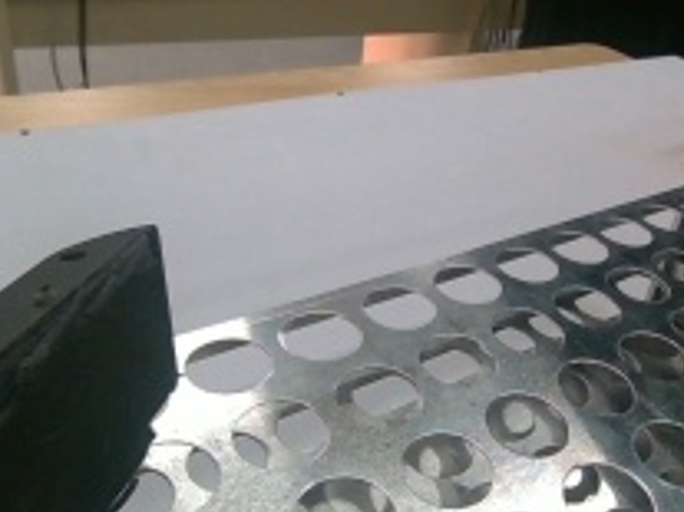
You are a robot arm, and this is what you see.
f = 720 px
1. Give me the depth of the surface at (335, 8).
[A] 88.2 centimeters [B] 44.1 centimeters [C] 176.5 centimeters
[C] 176.5 centimeters
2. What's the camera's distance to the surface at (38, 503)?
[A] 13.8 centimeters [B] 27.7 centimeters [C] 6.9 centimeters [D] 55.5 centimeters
[C] 6.9 centimeters
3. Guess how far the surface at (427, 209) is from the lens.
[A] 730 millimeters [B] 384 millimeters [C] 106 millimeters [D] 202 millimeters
[B] 384 millimeters
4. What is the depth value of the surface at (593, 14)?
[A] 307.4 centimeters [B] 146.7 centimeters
[B] 146.7 centimeters
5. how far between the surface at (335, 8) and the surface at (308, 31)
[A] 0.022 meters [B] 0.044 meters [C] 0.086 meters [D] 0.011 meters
[C] 0.086 meters
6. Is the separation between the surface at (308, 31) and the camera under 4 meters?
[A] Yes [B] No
[A] Yes
